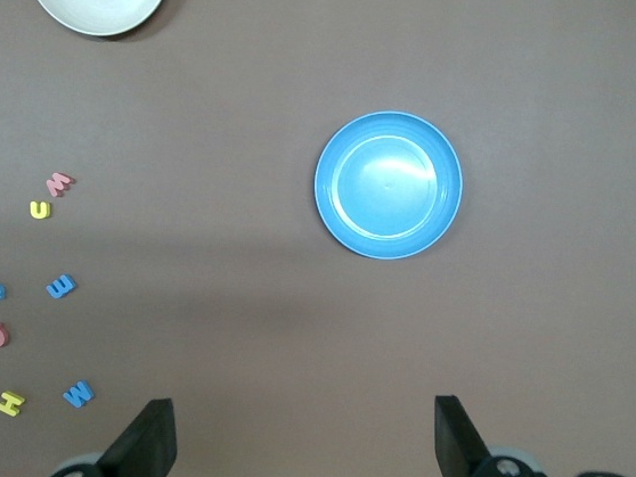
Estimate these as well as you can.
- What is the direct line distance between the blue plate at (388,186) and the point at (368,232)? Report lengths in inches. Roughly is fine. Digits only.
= 3
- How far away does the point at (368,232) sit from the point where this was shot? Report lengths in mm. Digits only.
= 615
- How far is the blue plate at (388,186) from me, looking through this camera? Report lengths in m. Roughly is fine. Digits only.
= 0.61
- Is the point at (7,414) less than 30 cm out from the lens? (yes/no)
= no
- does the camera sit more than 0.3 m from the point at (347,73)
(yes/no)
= yes
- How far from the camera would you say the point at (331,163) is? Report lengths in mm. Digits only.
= 600
